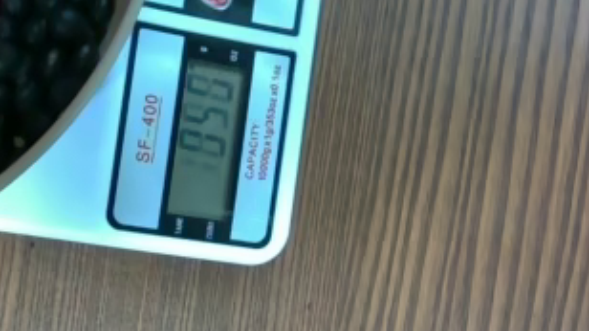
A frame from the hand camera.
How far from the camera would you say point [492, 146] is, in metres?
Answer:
I'd say 0.243m.
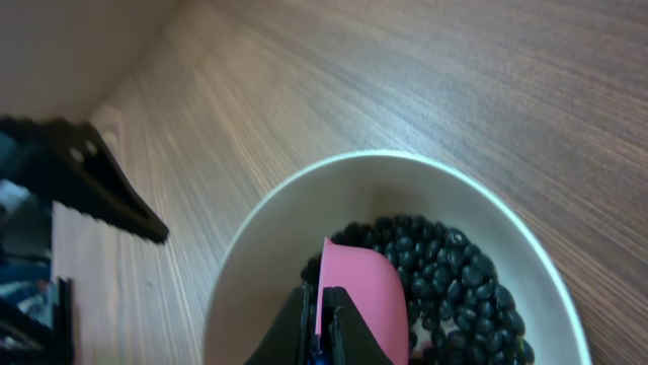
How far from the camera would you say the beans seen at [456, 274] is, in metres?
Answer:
I'd say 0.165m.
